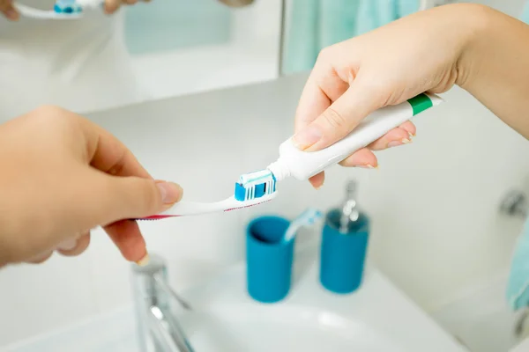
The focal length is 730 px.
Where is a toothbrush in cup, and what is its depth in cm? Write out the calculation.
Position in the image: (302, 223)
Endpoints: (283, 238), (318, 210)
Apparent span = sqrt((318 - 283)**2 + (238 - 210)**2) = 45 px
Actual span ~ 6.0 cm
Distance from the camera = focal length * actual span / apparent span = 730 * 6.0 / 45 = 97.3 cm
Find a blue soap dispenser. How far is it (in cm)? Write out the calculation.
Position in the image: (344, 245)
Endpoints: (339, 293), (352, 180)
Apparent span = sqrt((352 - 339)**2 + (293 - 180)**2) = 114 px
Actual span ~ 15.8 cm
Distance from the camera = focal length * actual span / apparent span = 730 * 15.8 / 114 = 101.2 cm
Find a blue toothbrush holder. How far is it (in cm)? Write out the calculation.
Position in the image: (268, 259)
Endpoints: (268, 216), (269, 302)
Apparent span = sqrt((269 - 268)**2 + (302 - 216)**2) = 86 px
Actual span ~ 11.7 cm
Distance from the camera = focal length * actual span / apparent span = 730 * 11.7 / 86 = 99.3 cm
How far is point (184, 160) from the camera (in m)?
0.937
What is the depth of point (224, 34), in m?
0.827
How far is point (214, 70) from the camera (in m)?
0.828
